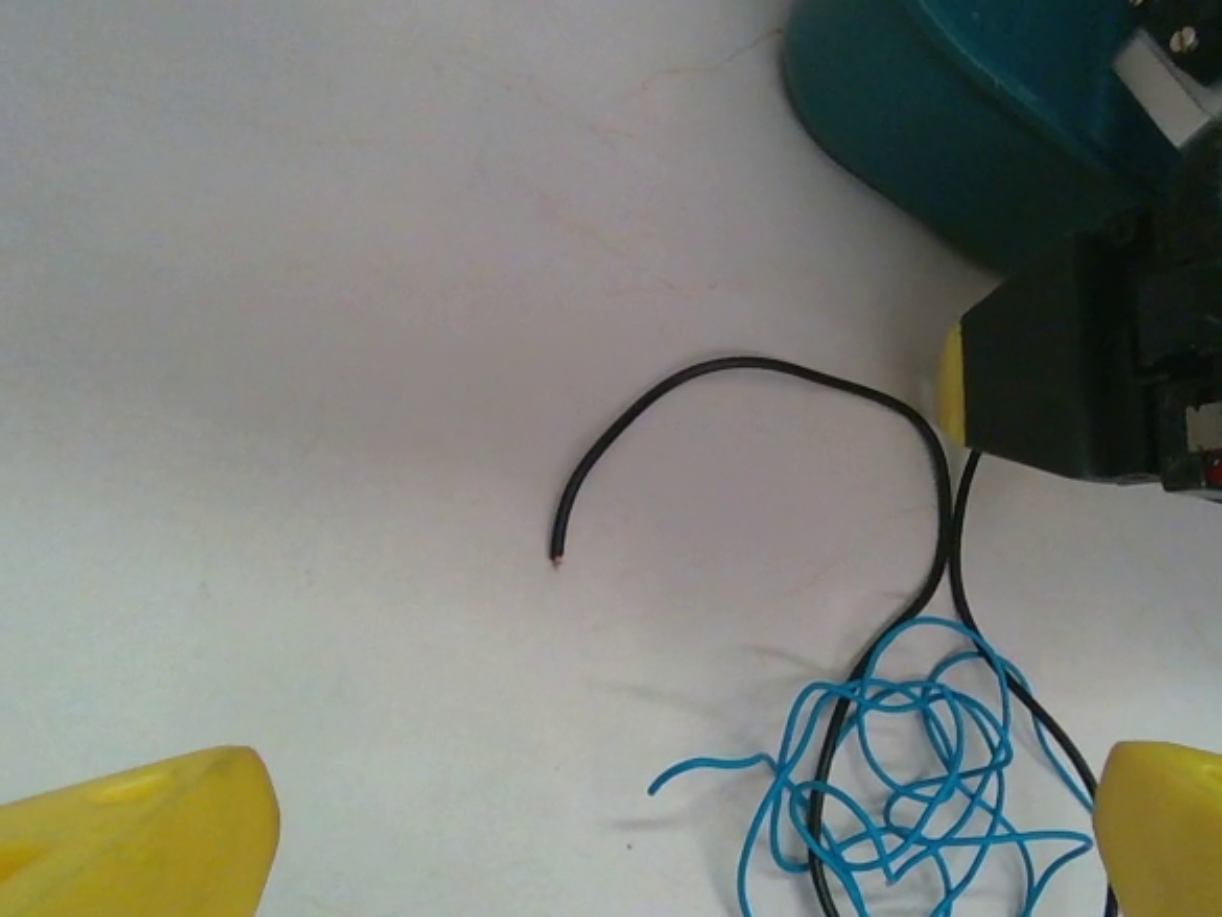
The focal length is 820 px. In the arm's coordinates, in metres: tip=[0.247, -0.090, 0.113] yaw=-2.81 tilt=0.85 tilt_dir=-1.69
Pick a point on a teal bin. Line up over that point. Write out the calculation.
Teal bin: at (972, 97)
Where the gripper would land: (480, 762)
Error right in the image ≈ 0.107 m
Error up in the image ≈ 0.167 m
Image right, in the arm's axes = (cos(yaw), sin(yaw)) = (cos(-2.81), sin(-2.81)) = (-0.946, -0.326)
Image up, in the arm's axes = (-sin(yaw), cos(yaw)) = (0.326, -0.946)
Move = error right · image right + error up · image up = 0.107 · (-0.946, -0.326) + 0.167 · (0.326, -0.946) = (-0.047, -0.193) m
New position = tip + move = (0.247, -0.090) + (-0.047, -0.193) = (0.200, -0.283) m
Length of the move = √((-0.047)² + (-0.193)²) = 0.199 m
Lined up before moving (within 0.02 m)? 0.199 ≥ 0.02, so no
